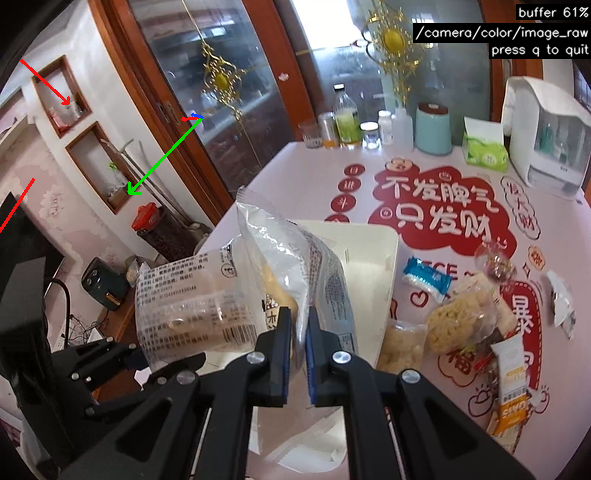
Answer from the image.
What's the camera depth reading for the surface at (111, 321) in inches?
About 40 inches
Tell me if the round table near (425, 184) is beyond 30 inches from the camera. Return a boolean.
False
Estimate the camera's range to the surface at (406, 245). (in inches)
About 14 inches
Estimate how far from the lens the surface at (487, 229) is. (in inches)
About 13 inches
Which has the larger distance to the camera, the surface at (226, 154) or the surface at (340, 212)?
The surface at (226, 154)
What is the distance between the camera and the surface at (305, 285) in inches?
About 5 inches
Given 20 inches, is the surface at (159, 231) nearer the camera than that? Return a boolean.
False
